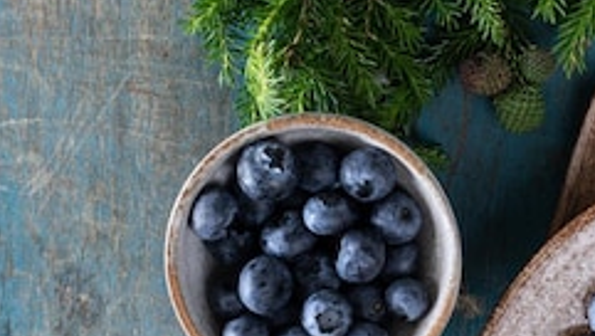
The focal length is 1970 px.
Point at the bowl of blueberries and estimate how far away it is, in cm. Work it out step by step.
Pixel: (312, 258)
Edge pixels: (169, 223), (457, 292)
Apparent span = √((457 - 169)² + (292 - 223)²) = 296 px
True span ≈ 9.9 cm
Depth = focal length × true span / apparent span = 1970 × 9.9 / 296 = 65.9 cm
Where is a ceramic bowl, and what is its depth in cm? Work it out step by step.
Pixel: (208, 270)
Edge pixels: (166, 260), (460, 265)
Apparent span = √((460 - 166)² + (265 - 260)²) = 294 px
True span ≈ 9.8 cm
Depth = focal length × true span / apparent span = 1970 × 9.8 / 294 = 65.7 cm
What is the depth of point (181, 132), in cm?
73.0
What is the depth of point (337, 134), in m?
0.655
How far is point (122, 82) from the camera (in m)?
0.730
